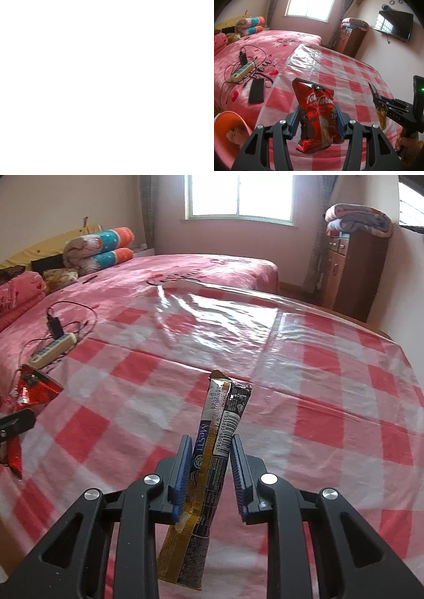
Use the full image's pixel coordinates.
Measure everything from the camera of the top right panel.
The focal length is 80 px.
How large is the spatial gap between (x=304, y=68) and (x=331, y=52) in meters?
0.24

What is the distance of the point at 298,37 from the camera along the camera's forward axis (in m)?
0.94

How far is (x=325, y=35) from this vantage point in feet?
7.23

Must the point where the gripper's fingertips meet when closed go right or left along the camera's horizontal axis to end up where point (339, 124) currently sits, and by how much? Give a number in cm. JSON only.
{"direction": "right", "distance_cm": 2.6}

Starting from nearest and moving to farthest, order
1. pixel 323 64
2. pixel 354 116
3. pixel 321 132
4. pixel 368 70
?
1. pixel 321 132
2. pixel 354 116
3. pixel 323 64
4. pixel 368 70

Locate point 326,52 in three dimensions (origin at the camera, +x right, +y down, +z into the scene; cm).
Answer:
(4.5, -18.3, 41.8)

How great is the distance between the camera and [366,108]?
0.21 meters

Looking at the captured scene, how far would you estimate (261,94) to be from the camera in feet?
0.81

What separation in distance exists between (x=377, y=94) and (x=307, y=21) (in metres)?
2.69

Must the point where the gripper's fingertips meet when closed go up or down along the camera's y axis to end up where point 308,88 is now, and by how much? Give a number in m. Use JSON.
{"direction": "up", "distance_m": 0.031}

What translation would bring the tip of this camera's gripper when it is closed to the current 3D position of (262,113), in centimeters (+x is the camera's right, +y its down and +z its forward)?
(-11.3, 2.1, 0.0)

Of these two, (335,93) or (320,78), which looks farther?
(320,78)

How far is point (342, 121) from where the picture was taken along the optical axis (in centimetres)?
8.2

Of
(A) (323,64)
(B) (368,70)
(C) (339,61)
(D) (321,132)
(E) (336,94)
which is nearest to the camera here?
(D) (321,132)

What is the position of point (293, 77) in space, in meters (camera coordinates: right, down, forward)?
(-0.071, -0.023, 0.222)

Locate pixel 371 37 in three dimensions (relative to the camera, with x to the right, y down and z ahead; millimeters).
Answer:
(944, -836, 983)

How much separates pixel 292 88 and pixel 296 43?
0.68 meters

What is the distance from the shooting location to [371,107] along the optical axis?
0.22 metres

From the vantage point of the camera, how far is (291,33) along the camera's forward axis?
114.0 centimetres

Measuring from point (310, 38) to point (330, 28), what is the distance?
1567 millimetres

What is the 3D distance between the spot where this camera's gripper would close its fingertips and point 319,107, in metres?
0.03

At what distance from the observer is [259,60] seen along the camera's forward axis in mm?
403

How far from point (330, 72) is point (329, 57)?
0.13m

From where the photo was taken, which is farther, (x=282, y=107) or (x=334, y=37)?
(x=334, y=37)

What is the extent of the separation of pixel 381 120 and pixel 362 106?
0.263 feet

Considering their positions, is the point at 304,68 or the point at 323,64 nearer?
the point at 304,68

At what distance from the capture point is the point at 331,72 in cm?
29.6
